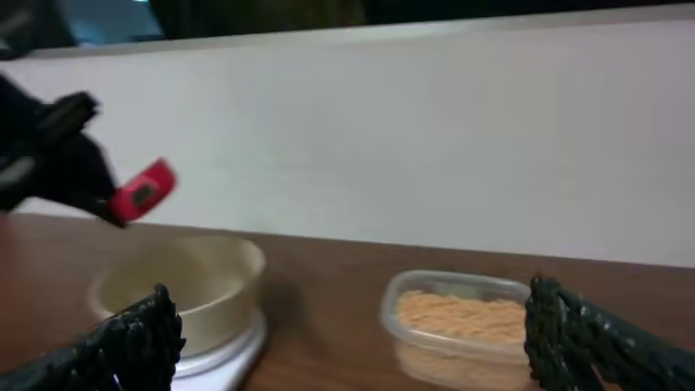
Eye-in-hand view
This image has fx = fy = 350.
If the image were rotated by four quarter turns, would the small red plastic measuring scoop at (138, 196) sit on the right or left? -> left
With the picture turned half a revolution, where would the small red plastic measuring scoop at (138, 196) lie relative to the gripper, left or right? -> right
